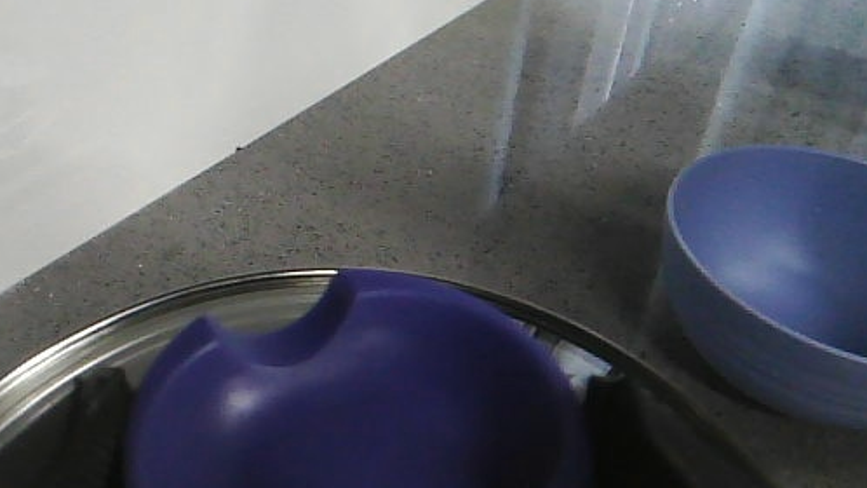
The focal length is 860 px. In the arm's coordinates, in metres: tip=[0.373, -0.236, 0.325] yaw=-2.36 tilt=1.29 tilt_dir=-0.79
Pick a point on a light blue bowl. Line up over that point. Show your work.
Light blue bowl: pixel (789, 258)
Spot straight below the gripper: (358, 457)
Offset right in the image ≈ 0.211 m
Offset up in the image ≈ 0.236 m
Image right, in the arm's axes = (cos(yaw), sin(yaw)) = (cos(-2.36), sin(-2.36)) = (-0.710, -0.704)
Image up, in the arm's axes = (-sin(yaw), cos(yaw)) = (0.704, -0.710)
Move = offset right × image right + offset up × image up = 0.211 × (-0.710, -0.704) + 0.236 × (0.704, -0.710) = (0.016, -0.316) m
Goal = tip + move = (0.373, -0.236) + (0.016, -0.316) = (0.389, -0.552) m
Length of the move = √(0.016² + (-0.316)²) = 0.316 m
Lined up before moving (within 0.02 m)? 0.316 ≥ 0.02, so no
